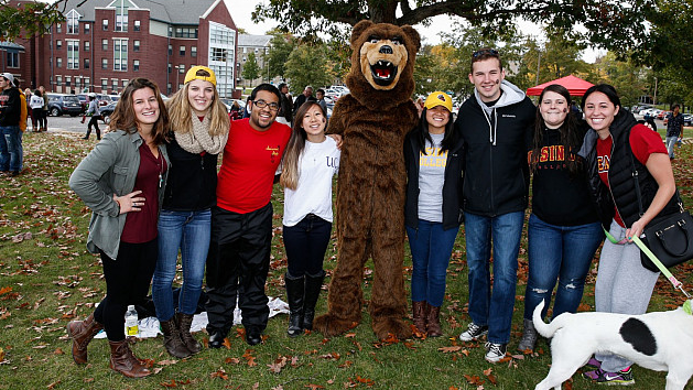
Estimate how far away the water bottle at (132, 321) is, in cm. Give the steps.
Edges: (131, 305), (131, 336)
Physical span ≈ 27.9 cm
Span in the image = 336 - 305 = 31 px
Focal length ≈ 470 px
Distance = focal length × physical span / span in the image = 470 × 27.9 / 31 = 423.0 cm
